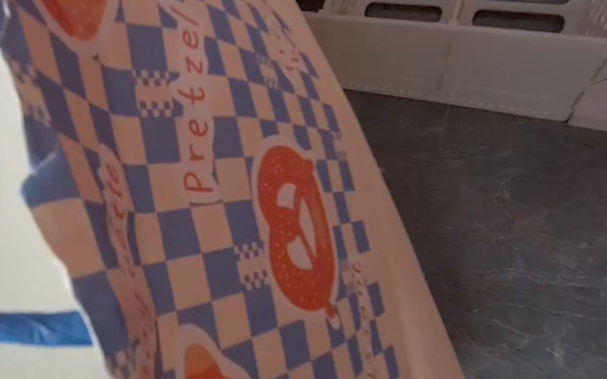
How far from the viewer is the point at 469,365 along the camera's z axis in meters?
0.381

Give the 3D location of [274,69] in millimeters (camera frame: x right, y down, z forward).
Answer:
(-12, -40, 189)

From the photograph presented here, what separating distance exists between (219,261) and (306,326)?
0.126ft

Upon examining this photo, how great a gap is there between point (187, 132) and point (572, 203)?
1.114ft

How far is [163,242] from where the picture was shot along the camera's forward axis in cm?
11.8

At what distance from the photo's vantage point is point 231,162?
149 mm

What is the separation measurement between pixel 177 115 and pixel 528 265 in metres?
0.323

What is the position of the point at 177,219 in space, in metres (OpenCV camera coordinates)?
(-0.032, 0.007, 0.124)

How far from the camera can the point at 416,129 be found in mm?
438

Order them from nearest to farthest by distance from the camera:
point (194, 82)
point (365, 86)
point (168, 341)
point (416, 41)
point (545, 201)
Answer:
point (168, 341), point (194, 82), point (416, 41), point (545, 201), point (365, 86)

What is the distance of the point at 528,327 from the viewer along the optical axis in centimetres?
38.6

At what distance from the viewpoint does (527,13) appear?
0.454 metres

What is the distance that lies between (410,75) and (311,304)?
0.933 feet

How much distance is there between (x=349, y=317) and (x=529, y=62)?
25.4 centimetres

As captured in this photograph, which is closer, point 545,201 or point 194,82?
point 194,82

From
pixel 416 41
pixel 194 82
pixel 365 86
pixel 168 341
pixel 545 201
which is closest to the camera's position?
pixel 168 341

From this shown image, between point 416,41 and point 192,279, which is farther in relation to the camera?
point 416,41

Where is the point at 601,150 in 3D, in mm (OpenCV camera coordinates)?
(187, -23, 420)

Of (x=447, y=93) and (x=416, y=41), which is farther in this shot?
(x=447, y=93)

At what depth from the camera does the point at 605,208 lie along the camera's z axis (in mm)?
408

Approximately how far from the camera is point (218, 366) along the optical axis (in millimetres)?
119

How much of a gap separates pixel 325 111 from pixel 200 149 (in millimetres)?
85

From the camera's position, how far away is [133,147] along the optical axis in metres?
0.117
